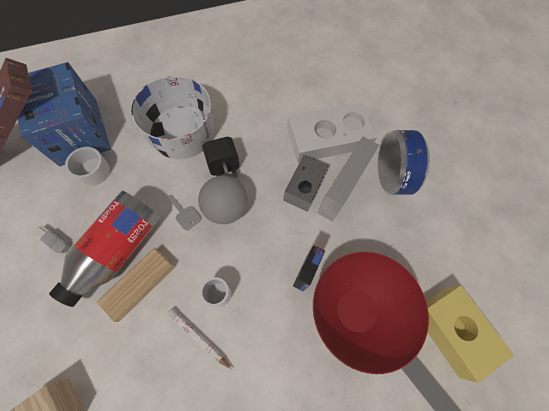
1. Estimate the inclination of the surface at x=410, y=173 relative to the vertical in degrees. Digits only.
44
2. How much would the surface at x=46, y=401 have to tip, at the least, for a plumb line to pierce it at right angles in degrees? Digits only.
1
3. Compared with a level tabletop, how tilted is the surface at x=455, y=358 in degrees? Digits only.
90
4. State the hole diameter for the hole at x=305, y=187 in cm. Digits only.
1.9
